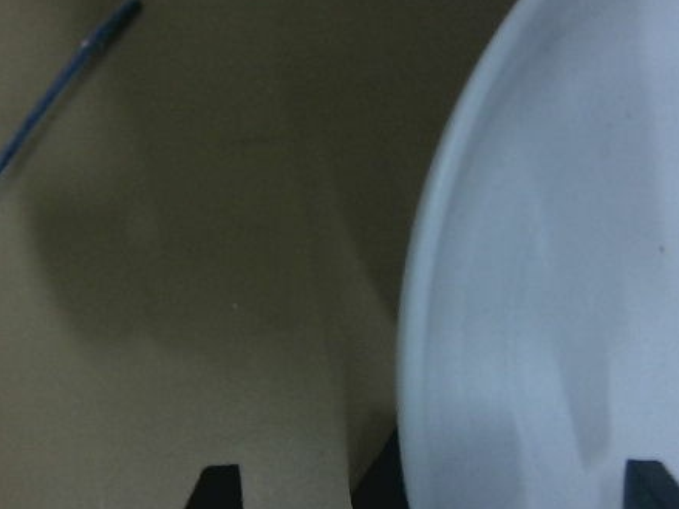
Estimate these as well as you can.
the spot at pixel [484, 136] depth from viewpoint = 15.9 centimetres
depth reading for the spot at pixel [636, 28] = 16.9 centimetres
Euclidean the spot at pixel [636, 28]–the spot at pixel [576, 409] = 9.7 centimetres
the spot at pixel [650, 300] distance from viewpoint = 19.1 centimetres
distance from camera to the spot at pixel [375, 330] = 21.5 centimetres
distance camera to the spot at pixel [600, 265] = 18.4 centimetres
